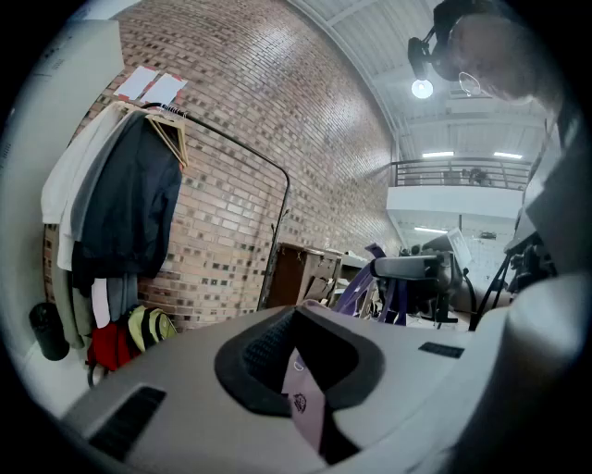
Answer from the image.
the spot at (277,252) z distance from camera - 1.2 metres.
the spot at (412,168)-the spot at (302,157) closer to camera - The spot at (302,157).
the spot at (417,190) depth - 2.9 metres.
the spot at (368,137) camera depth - 2.3 metres.
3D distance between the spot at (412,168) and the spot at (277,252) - 4.6 metres.
